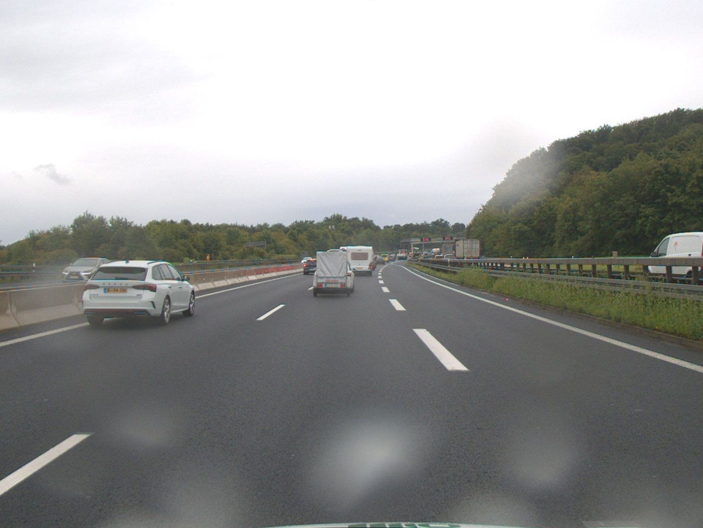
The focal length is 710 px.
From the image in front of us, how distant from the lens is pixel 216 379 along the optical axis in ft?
30.3

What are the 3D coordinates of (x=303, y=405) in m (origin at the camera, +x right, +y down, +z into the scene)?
(-0.51, 1.43, 7.56)

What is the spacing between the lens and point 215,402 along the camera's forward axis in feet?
25.3

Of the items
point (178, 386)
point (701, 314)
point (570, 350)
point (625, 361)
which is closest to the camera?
point (178, 386)

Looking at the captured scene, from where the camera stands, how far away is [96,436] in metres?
6.17

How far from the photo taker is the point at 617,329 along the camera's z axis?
1620 centimetres

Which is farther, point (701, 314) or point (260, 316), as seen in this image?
point (260, 316)

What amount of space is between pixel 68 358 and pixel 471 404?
6.71 metres

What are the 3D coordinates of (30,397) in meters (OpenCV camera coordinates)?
(-3.58, 1.41, 8.01)

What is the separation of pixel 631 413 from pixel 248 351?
6.61 meters

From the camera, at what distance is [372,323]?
17279mm

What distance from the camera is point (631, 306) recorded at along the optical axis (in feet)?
54.7

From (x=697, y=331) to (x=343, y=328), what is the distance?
23.5 feet

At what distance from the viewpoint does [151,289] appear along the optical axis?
15.5m

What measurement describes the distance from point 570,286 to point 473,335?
27.2ft

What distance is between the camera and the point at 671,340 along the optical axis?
14237 mm

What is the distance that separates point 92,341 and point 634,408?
10363 millimetres

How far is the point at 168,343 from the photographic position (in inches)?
516

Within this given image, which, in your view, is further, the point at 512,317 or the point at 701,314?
the point at 512,317

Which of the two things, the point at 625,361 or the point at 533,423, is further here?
the point at 625,361

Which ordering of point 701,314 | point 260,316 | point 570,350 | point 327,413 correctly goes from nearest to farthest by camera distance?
point 327,413
point 570,350
point 701,314
point 260,316

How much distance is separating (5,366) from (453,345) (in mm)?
7342

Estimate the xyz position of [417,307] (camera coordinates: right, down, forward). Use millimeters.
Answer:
(2133, 1343, 22917)
